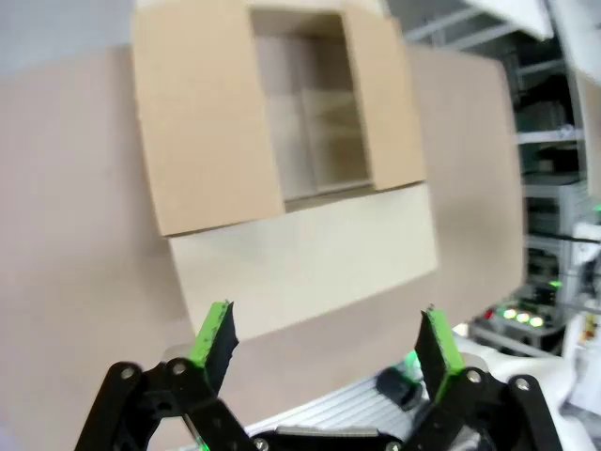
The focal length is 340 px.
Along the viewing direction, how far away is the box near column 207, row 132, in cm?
It's roughly 30.1 cm from the lens.

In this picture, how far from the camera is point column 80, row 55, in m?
About 0.342 m from the camera.

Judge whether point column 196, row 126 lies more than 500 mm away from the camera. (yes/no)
no

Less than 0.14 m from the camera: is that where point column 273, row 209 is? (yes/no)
no

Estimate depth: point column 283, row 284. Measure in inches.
Approximately 14.8 in.

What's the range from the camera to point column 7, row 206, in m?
About 0.322 m.

